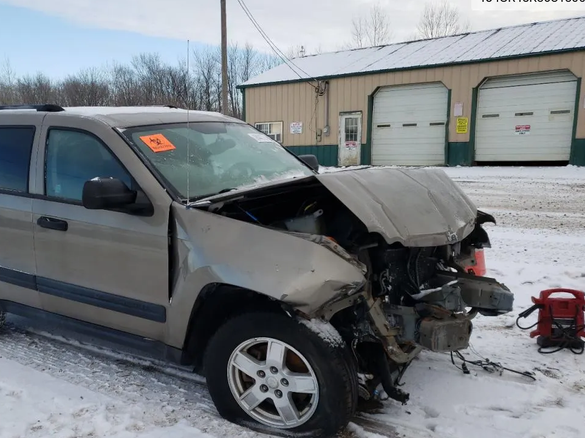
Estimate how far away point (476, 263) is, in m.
5.434
